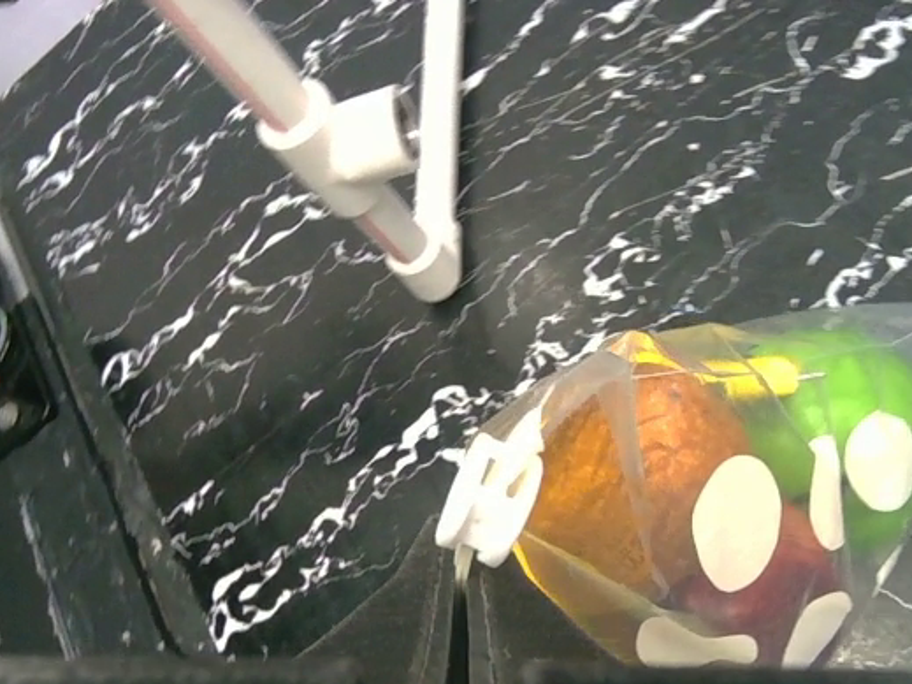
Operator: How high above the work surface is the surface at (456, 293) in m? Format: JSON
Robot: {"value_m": 0.000}
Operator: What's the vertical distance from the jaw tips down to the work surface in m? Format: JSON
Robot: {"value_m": 0.263}
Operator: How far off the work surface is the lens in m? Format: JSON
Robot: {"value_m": 0.401}
